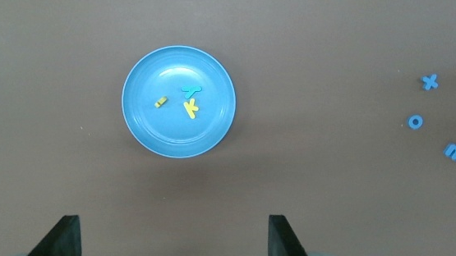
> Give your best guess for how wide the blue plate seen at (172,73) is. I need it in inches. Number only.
7.8
